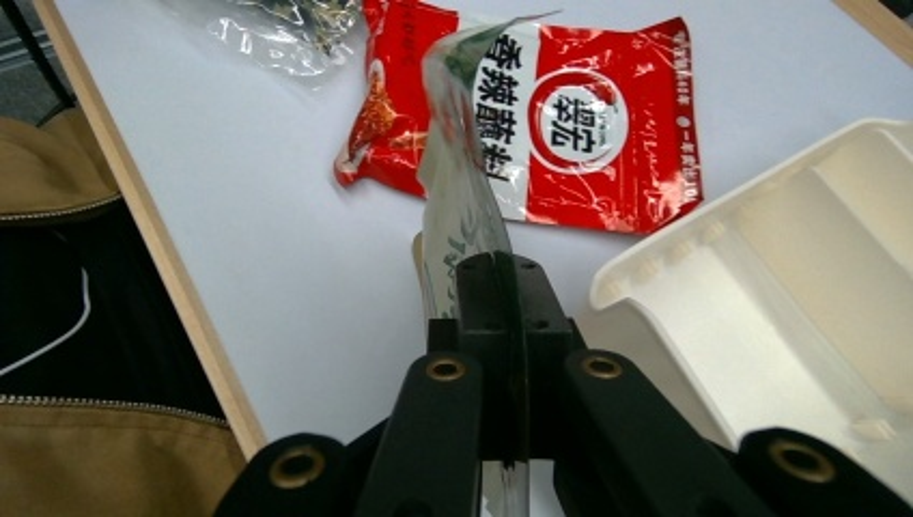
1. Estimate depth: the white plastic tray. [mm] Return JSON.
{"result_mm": 265}
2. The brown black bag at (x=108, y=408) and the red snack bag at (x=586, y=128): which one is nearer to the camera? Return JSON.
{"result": "brown black bag"}
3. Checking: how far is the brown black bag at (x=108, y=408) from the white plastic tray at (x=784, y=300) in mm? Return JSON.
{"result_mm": 363}
